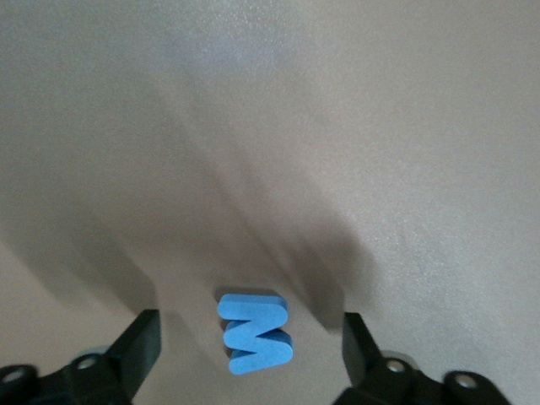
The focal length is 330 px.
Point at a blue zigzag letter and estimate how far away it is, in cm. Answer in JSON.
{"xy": [259, 346], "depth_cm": 15.0}
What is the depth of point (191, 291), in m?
0.154
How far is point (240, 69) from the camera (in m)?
0.133
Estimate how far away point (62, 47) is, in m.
0.134
